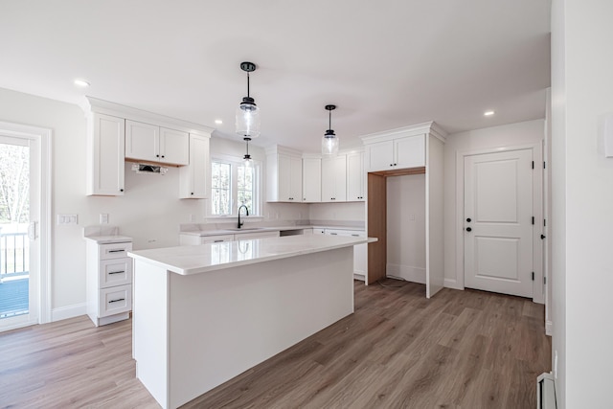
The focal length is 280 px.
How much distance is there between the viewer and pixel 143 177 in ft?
12.4

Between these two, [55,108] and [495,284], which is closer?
[55,108]

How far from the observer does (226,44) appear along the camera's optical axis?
6.78 feet

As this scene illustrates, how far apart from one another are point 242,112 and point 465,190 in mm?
3654

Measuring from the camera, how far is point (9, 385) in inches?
78.0

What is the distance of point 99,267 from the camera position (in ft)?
9.73

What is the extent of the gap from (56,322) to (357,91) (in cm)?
415

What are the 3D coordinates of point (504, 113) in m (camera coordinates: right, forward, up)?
(2.50, 3.50, 1.15)

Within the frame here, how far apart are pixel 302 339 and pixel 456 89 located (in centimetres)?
291

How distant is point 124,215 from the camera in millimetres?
3600

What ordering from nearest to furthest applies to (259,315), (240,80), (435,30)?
1. (435,30)
2. (259,315)
3. (240,80)

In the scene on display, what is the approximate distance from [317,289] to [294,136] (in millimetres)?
2713

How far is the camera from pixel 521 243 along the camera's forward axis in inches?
152

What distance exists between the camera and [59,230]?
317cm

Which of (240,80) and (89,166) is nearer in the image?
(240,80)

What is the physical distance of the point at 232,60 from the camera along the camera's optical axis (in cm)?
228

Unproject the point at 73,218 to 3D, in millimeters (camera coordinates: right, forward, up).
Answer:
(-2743, 3256, -169)

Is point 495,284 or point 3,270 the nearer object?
point 3,270

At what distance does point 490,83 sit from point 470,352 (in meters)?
2.51

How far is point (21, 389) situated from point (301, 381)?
1.96 meters

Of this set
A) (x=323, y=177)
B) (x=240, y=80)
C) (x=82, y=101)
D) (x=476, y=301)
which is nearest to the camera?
(x=240, y=80)

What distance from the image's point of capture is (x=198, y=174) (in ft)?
13.4

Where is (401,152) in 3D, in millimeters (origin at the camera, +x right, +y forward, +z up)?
(1425, 4141, 774)
